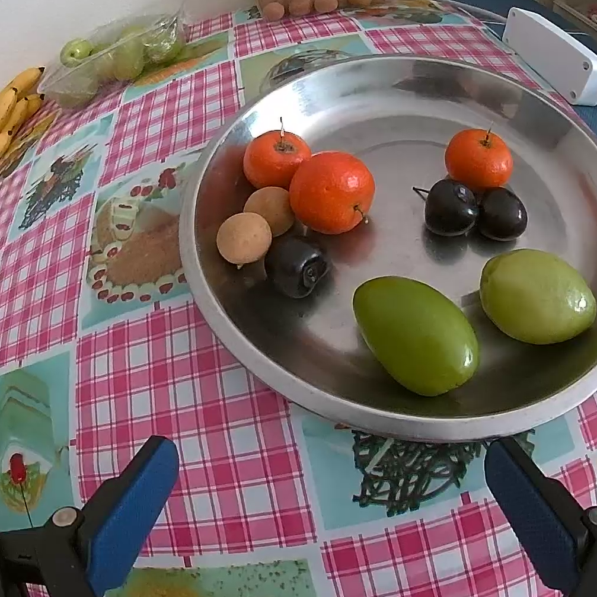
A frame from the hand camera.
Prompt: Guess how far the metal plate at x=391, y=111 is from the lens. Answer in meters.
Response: roughly 0.203 meters

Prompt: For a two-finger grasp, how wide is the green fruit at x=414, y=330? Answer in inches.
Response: roughly 1.3 inches

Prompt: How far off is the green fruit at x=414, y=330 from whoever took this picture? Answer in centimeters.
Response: roughly 12.3 centimeters

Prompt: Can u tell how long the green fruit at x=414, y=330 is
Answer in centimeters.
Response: roughly 5.1 centimeters

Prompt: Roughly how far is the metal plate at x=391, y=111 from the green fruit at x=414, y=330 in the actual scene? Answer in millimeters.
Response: roughly 166 millimeters

